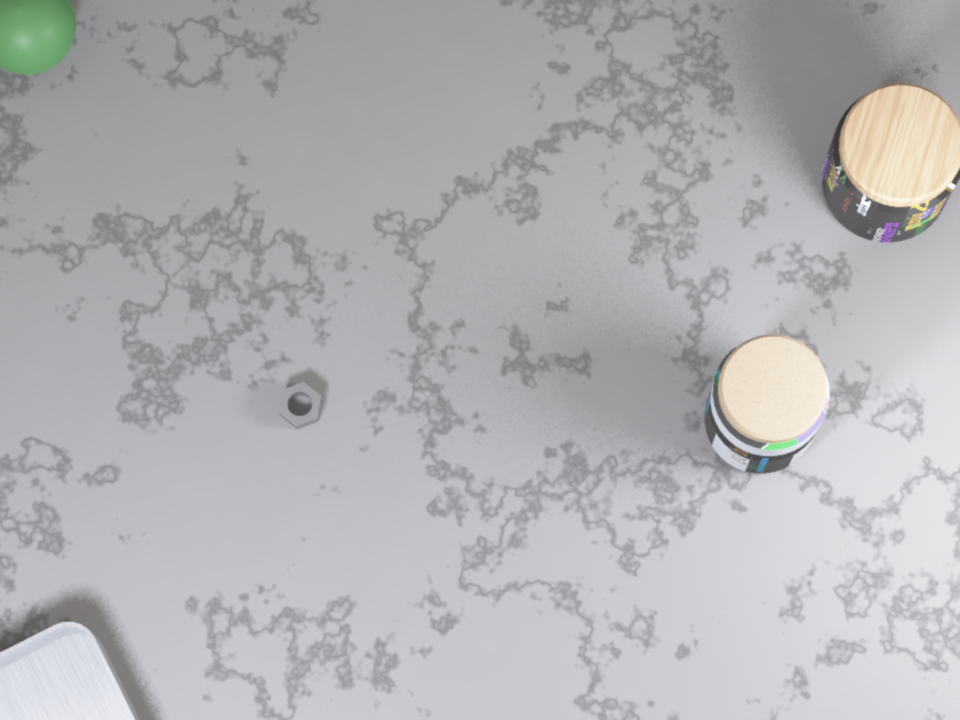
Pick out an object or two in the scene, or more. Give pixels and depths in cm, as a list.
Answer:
- jar [892, 163]: 205.2 cm

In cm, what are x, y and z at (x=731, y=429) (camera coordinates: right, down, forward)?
(15.7, 4.3, 202.4)

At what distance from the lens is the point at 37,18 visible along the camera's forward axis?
2117 mm

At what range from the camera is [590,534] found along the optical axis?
2.111 meters

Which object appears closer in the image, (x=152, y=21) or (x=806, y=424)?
(x=806, y=424)

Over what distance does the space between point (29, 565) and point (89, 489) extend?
6.3 cm

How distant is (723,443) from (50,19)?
1.697ft

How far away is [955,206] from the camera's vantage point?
215.1cm

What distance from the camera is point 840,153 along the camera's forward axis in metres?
2.063

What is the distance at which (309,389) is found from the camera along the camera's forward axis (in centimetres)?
211.8

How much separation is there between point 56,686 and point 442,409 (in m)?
0.307

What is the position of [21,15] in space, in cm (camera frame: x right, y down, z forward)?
(-29.8, -22.4, 211.5)

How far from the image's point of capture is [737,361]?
79.31 inches

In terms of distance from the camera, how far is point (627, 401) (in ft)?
6.981

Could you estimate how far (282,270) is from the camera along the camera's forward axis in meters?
2.148

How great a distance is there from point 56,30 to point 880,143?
21.26 inches
